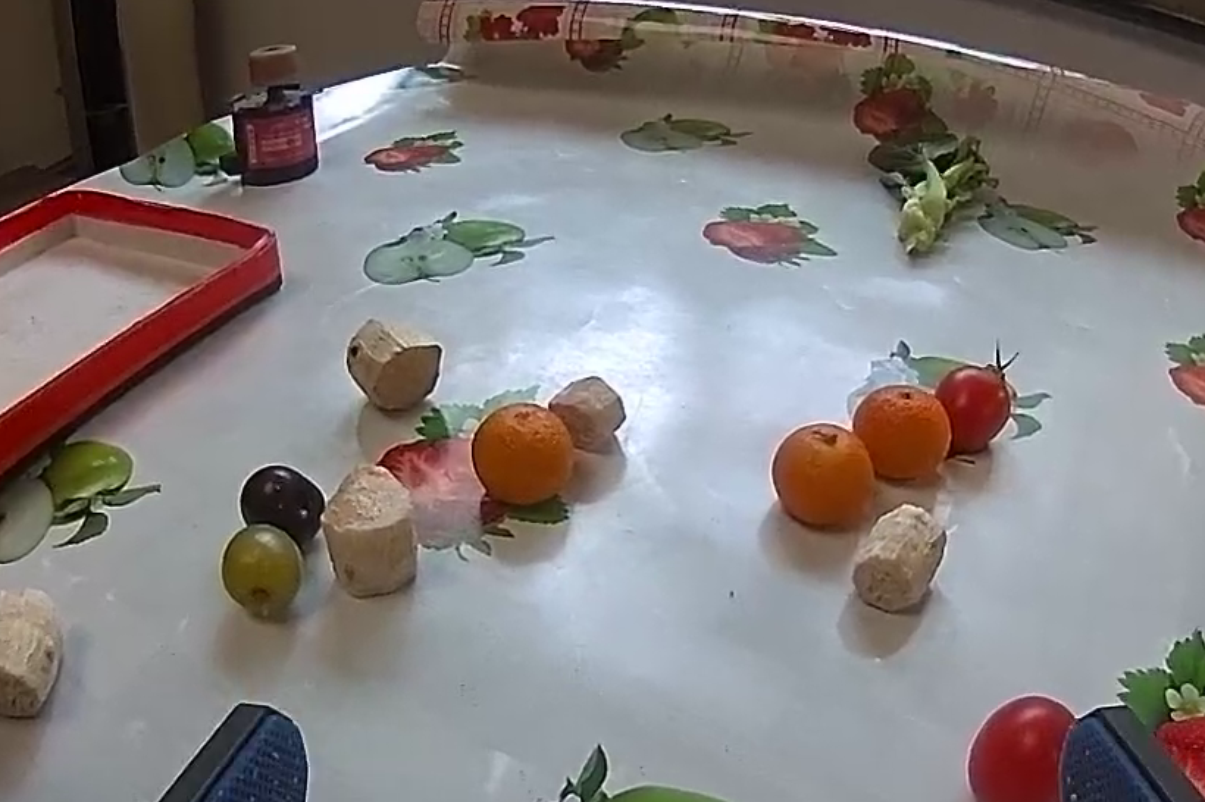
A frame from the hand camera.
Input: Would pulling the red tomato at (1011, 761) toward the small orange fruit at (823, 476) mean dragging it to the left in the image?
Output: yes
Input: In a mirrored, selfie-style preview of this shot, which way from the red tomato at (1011, 761) is the small orange fruit at (823, 476): right or left?
Output: right
Input: If the picture loses rows of pixels from its bottom, does the red tomato at (1011, 761) outlast the small orange fruit at (823, 476)?
Output: no
